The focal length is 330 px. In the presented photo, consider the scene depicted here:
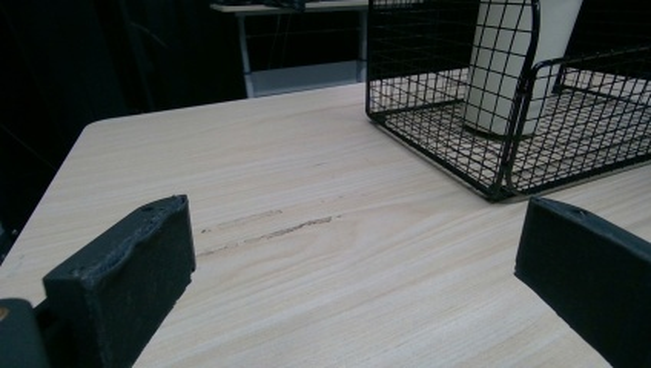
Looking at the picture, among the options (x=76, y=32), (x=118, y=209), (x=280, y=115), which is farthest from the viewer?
(x=76, y=32)

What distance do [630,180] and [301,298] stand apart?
283mm

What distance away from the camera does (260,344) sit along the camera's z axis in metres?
0.159

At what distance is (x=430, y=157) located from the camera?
12.30 inches

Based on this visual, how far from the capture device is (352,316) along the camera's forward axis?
17.0 centimetres

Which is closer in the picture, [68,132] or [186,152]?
[186,152]

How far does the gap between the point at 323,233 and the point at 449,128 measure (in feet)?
0.740

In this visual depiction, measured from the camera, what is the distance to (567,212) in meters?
0.071

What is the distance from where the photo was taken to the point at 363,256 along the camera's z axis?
0.208 meters

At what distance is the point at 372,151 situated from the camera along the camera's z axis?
34.3cm

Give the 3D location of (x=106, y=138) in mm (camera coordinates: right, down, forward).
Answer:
(-277, -58, 419)

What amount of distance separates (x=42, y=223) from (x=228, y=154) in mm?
165

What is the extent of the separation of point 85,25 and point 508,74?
1.509m

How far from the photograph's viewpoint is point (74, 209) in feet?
0.905

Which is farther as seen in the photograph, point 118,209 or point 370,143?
point 370,143

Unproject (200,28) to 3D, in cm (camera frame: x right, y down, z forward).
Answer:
(-58.1, -72.4, 153.5)

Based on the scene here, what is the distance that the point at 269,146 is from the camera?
368mm

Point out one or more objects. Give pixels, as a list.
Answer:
- basket [430, 129]
